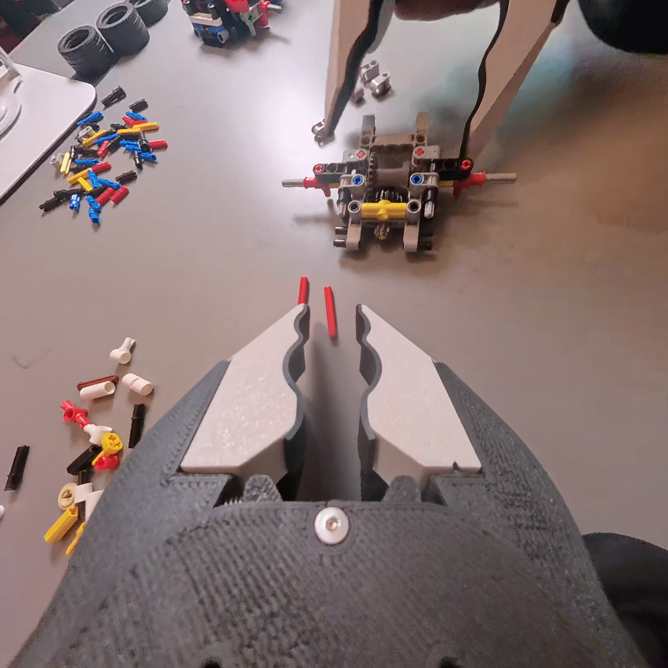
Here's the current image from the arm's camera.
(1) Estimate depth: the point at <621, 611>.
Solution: 9.0 cm
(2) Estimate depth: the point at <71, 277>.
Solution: 20.9 cm
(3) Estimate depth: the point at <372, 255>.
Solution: 17.0 cm
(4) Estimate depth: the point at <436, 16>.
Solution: 17.5 cm
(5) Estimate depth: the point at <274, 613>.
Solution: 4.1 cm
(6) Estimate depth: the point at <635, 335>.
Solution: 13.1 cm
